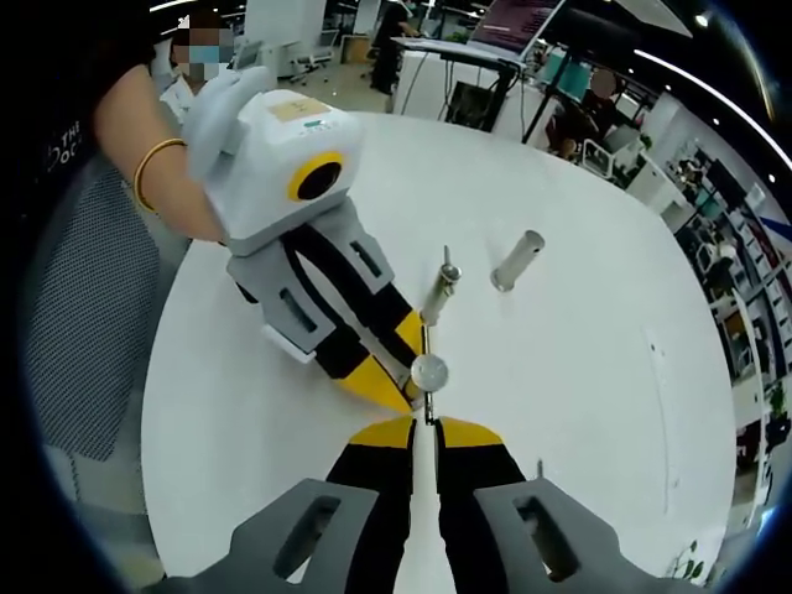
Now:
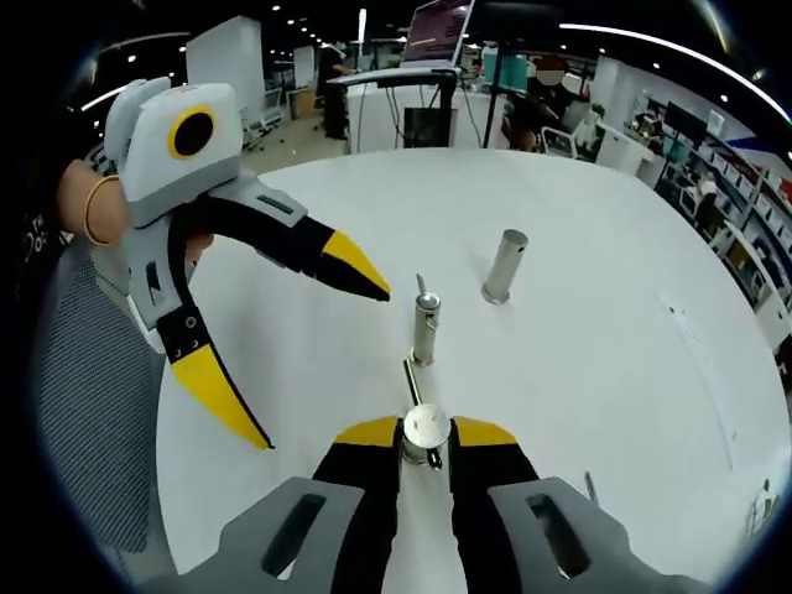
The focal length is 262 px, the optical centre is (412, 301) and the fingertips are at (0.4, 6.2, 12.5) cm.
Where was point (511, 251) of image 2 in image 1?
[527, 249]
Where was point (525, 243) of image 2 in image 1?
[541, 245]
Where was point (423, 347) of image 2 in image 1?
[432, 309]
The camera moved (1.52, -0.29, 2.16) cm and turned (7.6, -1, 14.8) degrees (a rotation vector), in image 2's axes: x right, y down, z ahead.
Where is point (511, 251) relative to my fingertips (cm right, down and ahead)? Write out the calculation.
Same point in image 1: (527, 249)
Lens distortion: small
Corrected for the turn = (527, 249) rotated by (-7.6, 1, -14.8) degrees = (517, 256)
Shift in x = 517 - 511 = 6 px, too small to triangulate
Estimated depth ≈ 17.8 cm
Right of the camera ≈ 7.1 cm
Down from the camera ≈ -3.6 cm
Offset = (right, down, depth) - fingertips = (7.1, -3.6, 17.8) - (0.4, 6.2, 12.5) = (6.7, -9.8, 5.3) cm
Between the fingers? no
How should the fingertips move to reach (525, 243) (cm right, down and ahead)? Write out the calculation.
Same point in image 1: (541, 245)
Lens distortion: small
Corrected for the turn = (541, 245) rotated by (-7.6, 1, -14.8) degrees = (529, 249)
Shift in y = 249 - 243 = 6 px, too small to triangulate
Estimated depth ≈ 17.1 cm
Right of the camera ≈ 8.0 cm
Down from the camera ≈ -4.1 cm
Offset = (right, down, depth) - fingertips = (8.0, -4.1, 17.1) - (0.4, 6.2, 12.5) = (7.6, -10.3, 4.6) cm
Between the fingers? no
